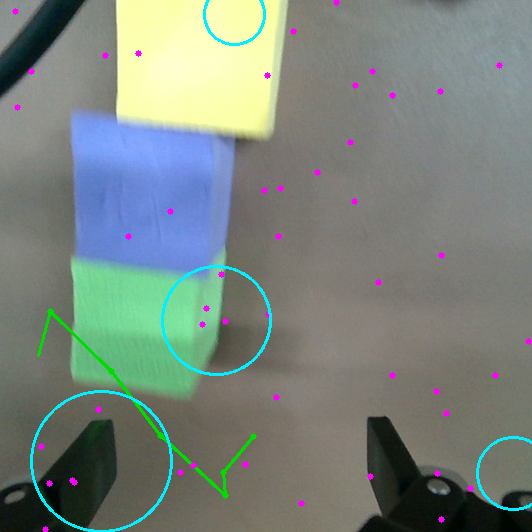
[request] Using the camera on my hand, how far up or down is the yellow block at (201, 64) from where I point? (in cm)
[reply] 13.5 cm up
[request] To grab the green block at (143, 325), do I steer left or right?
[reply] left
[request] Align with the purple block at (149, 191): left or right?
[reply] left
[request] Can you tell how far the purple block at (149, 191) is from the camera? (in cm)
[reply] 17.3 cm
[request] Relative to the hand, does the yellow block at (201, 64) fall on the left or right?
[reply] left
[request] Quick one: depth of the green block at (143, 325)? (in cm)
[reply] 18.9 cm
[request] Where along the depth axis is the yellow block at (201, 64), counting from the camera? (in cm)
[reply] 15.8 cm
